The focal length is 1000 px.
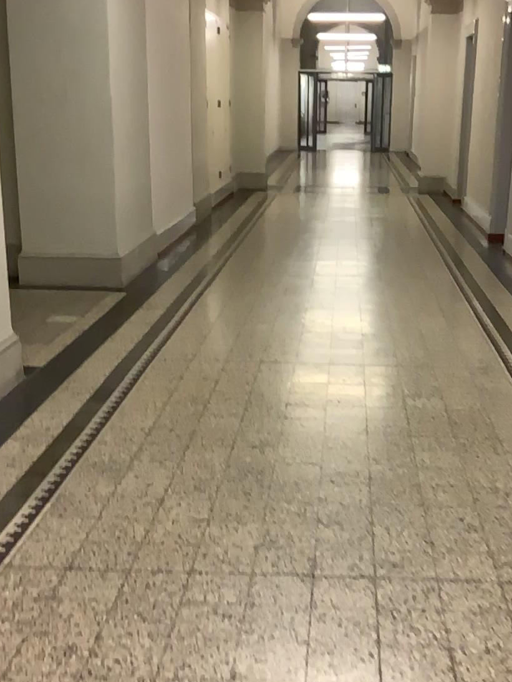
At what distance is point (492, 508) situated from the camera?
3718 millimetres

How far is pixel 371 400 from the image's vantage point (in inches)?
194

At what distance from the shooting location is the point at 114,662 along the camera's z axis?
2712 millimetres

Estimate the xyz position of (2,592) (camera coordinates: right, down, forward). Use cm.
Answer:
(-78, 77, 309)

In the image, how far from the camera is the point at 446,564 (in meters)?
3.26

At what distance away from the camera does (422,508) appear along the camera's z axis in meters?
3.72

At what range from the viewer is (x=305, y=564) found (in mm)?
3274

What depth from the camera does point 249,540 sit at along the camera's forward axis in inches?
136

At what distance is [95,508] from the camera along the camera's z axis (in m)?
3.71

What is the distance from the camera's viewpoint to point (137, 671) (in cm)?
267

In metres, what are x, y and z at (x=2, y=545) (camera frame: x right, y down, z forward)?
(-0.86, 0.69, 3.41)
